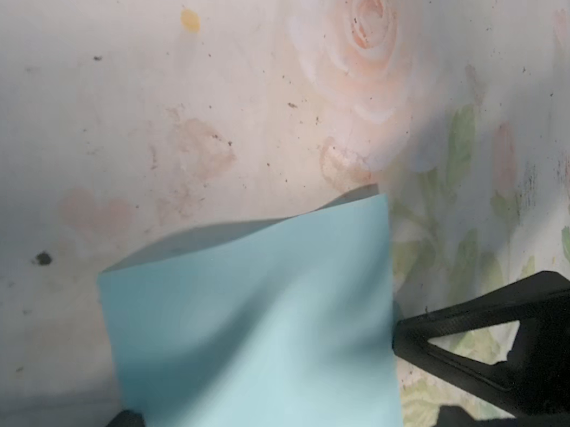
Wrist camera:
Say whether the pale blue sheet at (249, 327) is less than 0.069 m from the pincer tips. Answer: Yes.
